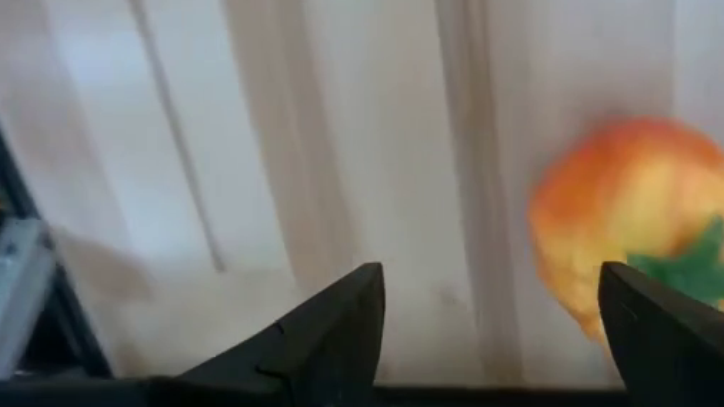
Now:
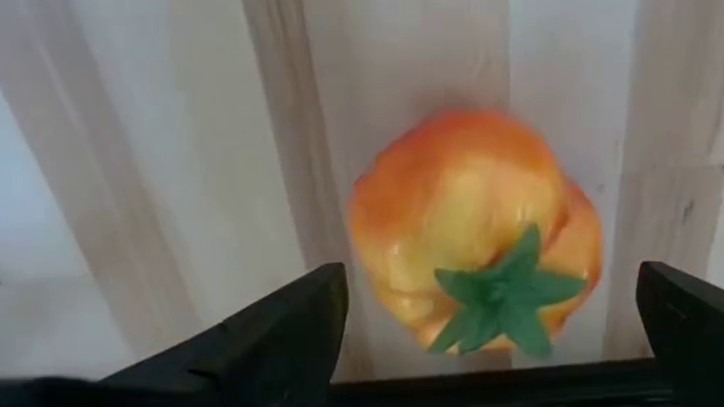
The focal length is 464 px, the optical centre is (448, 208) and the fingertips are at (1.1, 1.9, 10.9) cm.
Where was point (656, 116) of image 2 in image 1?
out of view
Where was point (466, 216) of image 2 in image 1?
[651, 210]
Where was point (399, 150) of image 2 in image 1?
[578, 152]
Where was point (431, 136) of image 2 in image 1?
[612, 138]
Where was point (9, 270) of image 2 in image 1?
[232, 262]
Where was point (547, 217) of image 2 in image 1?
out of view
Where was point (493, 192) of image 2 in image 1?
[676, 188]
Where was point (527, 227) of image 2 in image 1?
[710, 221]
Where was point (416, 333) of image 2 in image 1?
[586, 323]
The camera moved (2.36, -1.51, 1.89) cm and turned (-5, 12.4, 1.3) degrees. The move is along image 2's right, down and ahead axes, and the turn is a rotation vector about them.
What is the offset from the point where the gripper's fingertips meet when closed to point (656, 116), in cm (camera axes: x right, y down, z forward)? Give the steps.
Same point in image 1: out of view, so can't triangulate
Depth ≈ 17.4 cm
Right of the camera = (x - centre x) × depth / focal length = (656 - 448) × 17.4 / 464 = 7.8 cm
Down from the camera = (y - centre y) × depth / focal length = (116 - 208) × 17.4 / 464 = -3.4 cm
From the fingertips = (right, down, depth) - fingertips = (7.8, -3.4, 17.4) - (1.1, 1.9, 10.9) = (6.7, -5.3, 6.5) cm
Is that point where the fingertips would close? no
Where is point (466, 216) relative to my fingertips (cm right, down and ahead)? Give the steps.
Same point in image 1: (651, 210)
Lens distortion: small
Corrected for the turn = (651, 210) rotated by (5, -12.4, -1.3) degrees = (540, 167)
Shift in x = 540 - 466 = 74 px
Pixels from centre = 540 - 448 = 92 px
Depth = (focal length × move right - pixels from centre × move ahead) / shift = (464 × 2.36 - 92 × 1.89) / 74 = (1095.04 - 173.88) / 74 = 921.16 / 74 = 12.4 cm
Right of the camera = (x - centre x) × depth / focal length = (466 - 448) × 12.4 / 464 = 0.5 cm
Down from the camera = (y - centre y) × depth / focal length = (216 - 208) × 12.4 / 464 = 0.2 cm
From the fingertips = (right, down, depth) - fingertips = (0.5, 0.2, 12.4) - (1.1, 1.9, 10.9) = (-0.6, -1.7, 1.5) cm
Is that point where the fingertips would close? no
